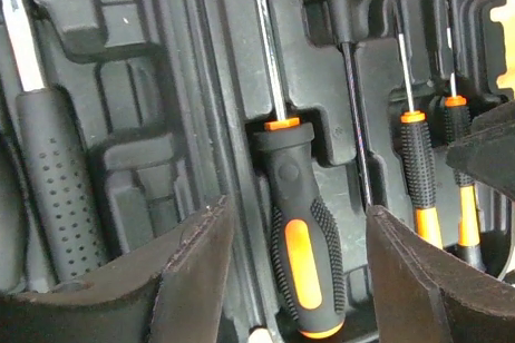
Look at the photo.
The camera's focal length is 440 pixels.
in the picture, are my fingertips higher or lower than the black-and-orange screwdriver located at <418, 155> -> lower
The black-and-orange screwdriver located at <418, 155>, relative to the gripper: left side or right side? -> right
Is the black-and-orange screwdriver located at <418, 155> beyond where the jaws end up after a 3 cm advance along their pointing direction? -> yep
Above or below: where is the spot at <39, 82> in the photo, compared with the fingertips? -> above
